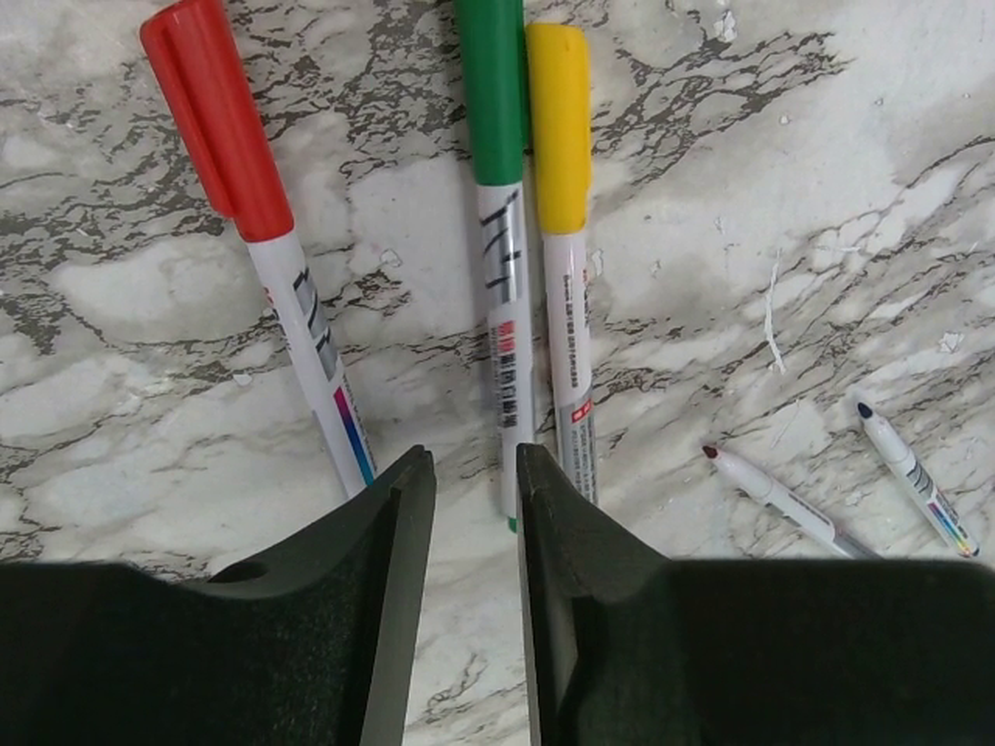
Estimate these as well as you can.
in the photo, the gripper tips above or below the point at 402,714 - Above.
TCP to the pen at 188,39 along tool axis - 25 mm.
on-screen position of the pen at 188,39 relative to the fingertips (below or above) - Above.
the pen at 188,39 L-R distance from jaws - Left 44 mm.
